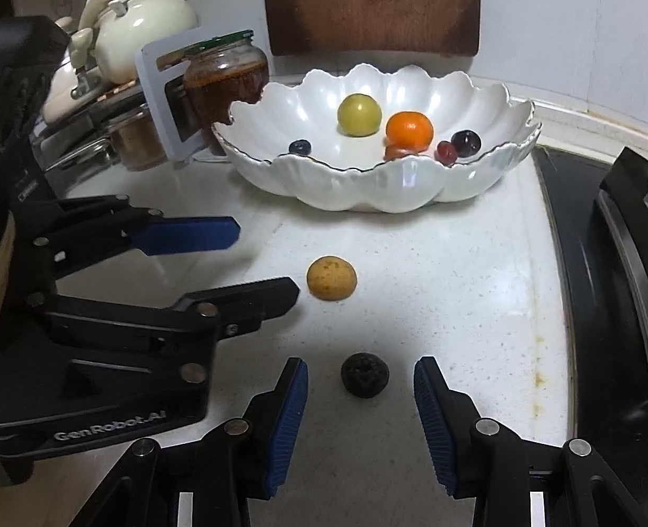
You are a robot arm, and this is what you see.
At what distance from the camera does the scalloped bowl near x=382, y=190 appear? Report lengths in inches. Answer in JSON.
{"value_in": 7.2}

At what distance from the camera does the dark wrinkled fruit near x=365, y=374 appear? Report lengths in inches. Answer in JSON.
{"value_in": 5.5}

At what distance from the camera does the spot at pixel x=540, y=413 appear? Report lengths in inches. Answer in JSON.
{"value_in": 4.6}

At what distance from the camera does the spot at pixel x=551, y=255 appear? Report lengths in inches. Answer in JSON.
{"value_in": 7.3}

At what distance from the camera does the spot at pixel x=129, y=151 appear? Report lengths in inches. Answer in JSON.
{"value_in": 15.3}

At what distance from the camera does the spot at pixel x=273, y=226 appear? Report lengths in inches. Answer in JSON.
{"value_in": 9.9}

